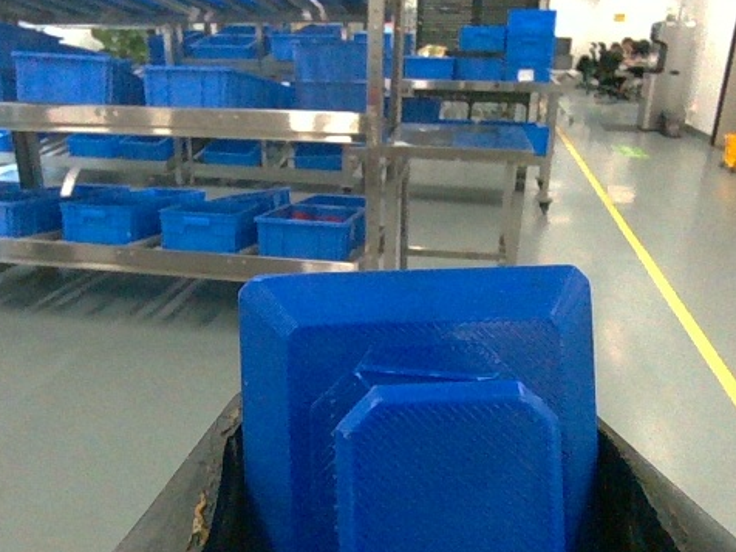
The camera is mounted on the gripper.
The range from the camera to the point at (407, 472) is 2.7 inches.
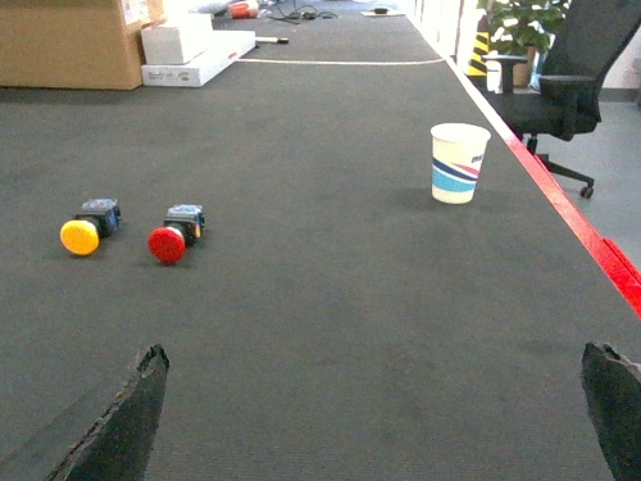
The range from the camera to the point at (118, 125) is 38.3 inches.
